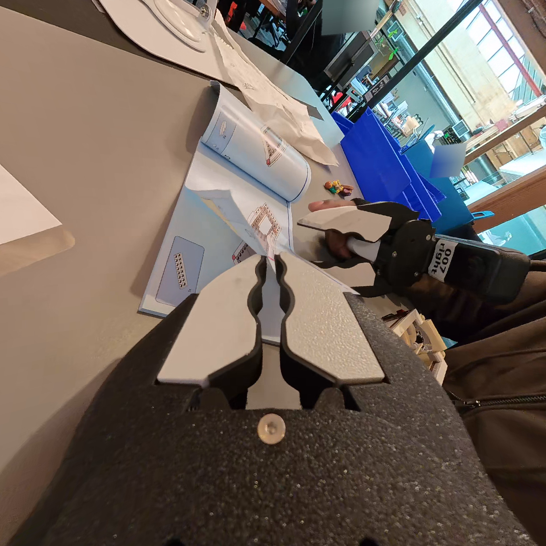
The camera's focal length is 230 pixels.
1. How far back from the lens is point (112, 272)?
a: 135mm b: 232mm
a: 135mm
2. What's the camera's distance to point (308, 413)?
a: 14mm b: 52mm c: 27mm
b: 52mm
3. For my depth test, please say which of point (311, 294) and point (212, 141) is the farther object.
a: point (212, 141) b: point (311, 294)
a: point (212, 141)
